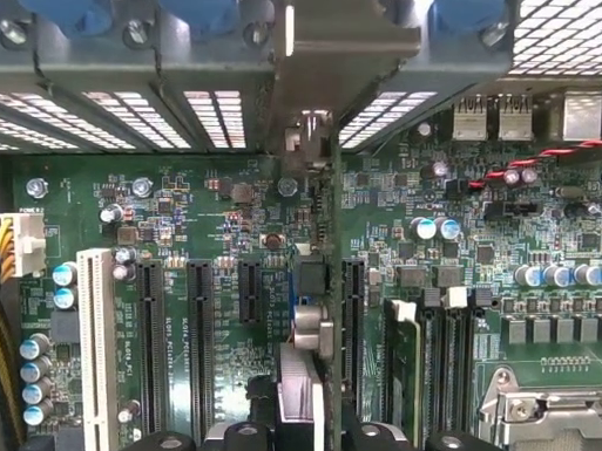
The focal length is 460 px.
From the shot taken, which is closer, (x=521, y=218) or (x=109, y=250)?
(x=109, y=250)

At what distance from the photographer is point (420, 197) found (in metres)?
0.196

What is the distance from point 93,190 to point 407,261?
5.21 inches

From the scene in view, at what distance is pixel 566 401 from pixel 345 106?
17.3cm

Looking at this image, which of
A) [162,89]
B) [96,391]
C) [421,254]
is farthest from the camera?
[421,254]

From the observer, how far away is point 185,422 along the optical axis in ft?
0.611

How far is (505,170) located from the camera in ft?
0.557

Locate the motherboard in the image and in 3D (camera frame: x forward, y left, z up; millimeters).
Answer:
[195,209], at (187, 43, 7)

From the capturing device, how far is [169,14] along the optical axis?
0.253 ft

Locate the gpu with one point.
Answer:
(305,314)

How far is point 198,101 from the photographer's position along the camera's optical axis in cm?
10.2

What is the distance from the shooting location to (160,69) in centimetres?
8.1

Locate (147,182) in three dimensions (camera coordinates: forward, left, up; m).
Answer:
(0.183, 0.062, 0.017)

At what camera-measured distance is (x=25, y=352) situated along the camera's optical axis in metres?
0.174

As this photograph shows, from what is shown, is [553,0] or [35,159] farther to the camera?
[35,159]

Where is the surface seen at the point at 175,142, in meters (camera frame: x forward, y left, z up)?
(0.158, 0.043, 0.029)

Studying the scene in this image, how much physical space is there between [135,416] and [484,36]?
0.590ft

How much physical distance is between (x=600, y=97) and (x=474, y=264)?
7.5cm

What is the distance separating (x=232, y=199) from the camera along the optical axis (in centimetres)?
18.8
